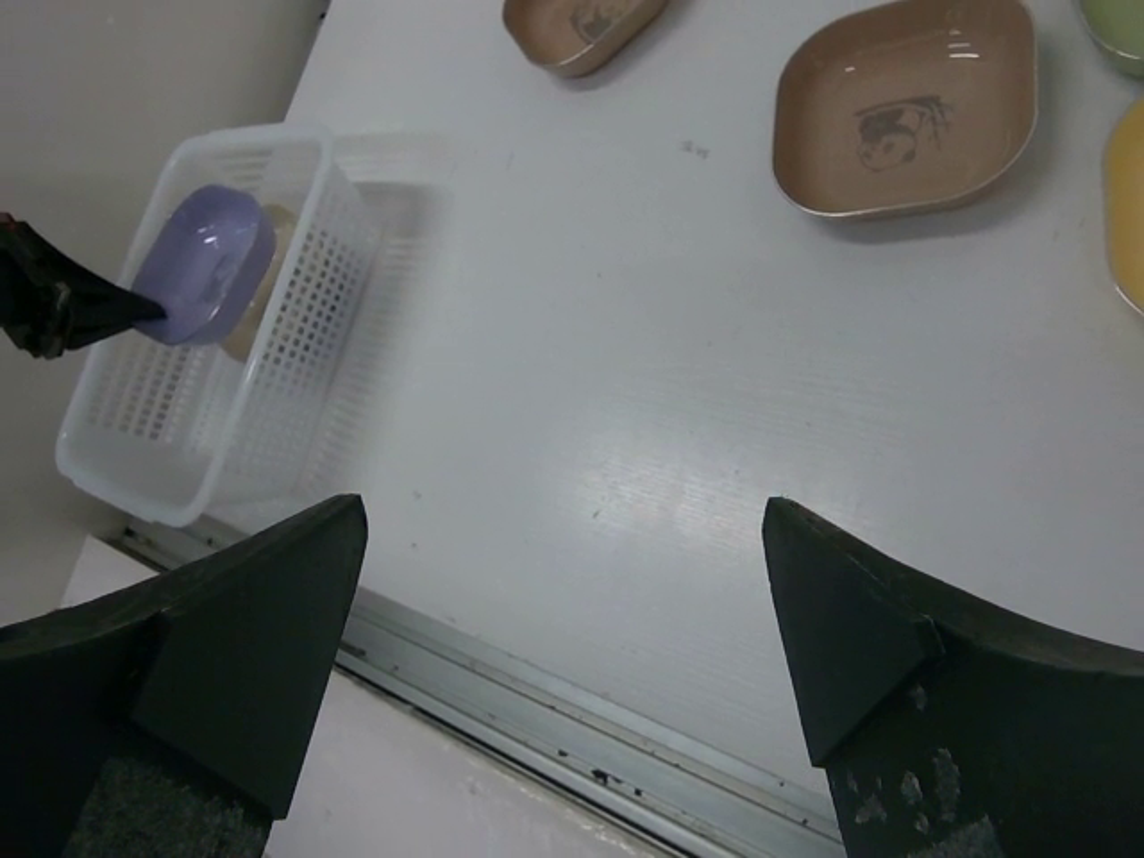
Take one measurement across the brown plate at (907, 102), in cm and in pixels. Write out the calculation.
Real span ≈ 15.2 cm
Edges: (776, 109), (1035, 109)
Span in pixels = 1035 - 776 = 259 px
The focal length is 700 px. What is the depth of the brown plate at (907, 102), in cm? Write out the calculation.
Depth = focal length * real span / span in pixels = 700 * 15.2 / 259 = 41.1 cm
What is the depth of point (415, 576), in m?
0.54
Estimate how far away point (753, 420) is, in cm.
43.5
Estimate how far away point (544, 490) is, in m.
0.50
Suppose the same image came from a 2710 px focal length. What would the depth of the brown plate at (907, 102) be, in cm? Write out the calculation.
Depth = focal length * real span / span in pixels = 2710 * 15.2 / 259 = 159.0 cm
